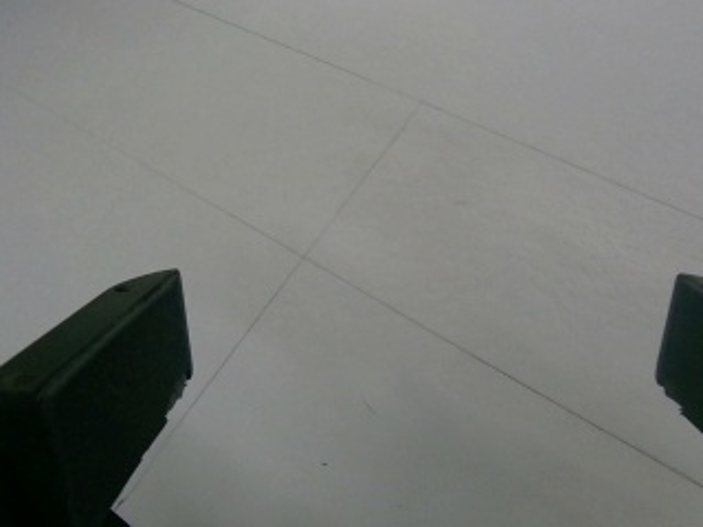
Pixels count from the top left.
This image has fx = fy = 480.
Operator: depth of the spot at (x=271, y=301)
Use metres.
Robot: 0.188 metres
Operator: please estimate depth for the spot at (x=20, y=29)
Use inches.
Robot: 10.9 inches
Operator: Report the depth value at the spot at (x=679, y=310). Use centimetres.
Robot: 8.4 centimetres
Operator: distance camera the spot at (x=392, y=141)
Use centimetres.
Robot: 21.2 centimetres
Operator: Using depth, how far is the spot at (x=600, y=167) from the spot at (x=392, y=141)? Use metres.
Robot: 0.089 metres
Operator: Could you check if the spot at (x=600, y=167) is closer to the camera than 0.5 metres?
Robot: Yes
